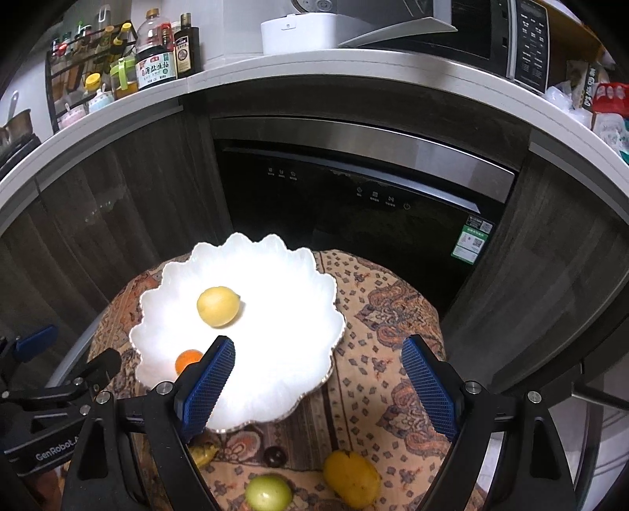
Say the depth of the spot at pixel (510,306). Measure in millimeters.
354 mm
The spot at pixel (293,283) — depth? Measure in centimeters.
35.2 cm
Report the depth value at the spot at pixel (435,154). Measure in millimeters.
278 mm
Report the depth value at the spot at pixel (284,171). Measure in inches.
17.3 in
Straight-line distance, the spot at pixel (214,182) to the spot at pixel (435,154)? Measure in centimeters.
52.0 cm
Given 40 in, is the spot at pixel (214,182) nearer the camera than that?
Yep
